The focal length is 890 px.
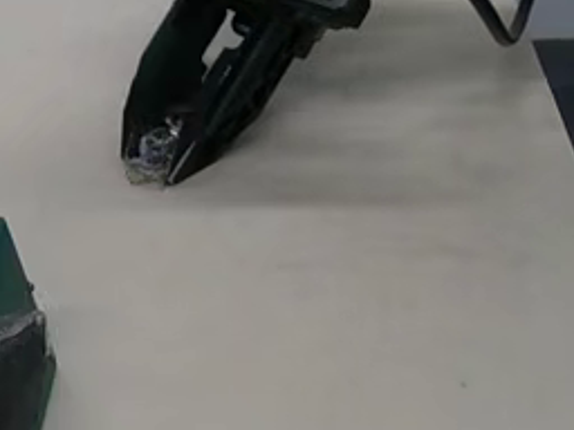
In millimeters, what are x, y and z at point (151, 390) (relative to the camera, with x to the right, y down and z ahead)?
(-39, 51, 254)

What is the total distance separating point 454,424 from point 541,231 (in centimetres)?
8.4

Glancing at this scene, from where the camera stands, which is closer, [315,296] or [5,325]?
[5,325]

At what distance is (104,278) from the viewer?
29.1 cm

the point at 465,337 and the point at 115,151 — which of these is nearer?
the point at 465,337

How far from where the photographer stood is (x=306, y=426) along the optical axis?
24.0cm

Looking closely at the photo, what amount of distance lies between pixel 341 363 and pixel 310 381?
1.1 cm

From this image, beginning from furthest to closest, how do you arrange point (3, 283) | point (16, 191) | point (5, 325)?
point (16, 191), point (3, 283), point (5, 325)

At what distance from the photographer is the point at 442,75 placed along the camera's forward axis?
0.365 metres

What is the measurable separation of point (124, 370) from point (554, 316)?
0.129m

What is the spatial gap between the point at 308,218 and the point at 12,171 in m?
0.120

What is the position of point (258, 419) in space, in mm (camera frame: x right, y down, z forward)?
(-8, 57, 242)

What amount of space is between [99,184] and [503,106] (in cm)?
15.7

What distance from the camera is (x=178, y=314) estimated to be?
0.905 feet

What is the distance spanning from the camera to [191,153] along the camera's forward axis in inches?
12.66

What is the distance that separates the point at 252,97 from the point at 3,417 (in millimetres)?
255

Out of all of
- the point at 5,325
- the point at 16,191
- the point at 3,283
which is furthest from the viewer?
the point at 16,191

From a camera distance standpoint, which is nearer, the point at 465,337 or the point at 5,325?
the point at 5,325

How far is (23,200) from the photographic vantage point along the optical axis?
327 millimetres

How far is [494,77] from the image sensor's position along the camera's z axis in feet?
1.185

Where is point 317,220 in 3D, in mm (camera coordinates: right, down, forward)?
(10, 2, 305)

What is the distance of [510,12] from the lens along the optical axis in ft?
1.282

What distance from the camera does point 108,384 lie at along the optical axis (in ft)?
0.844
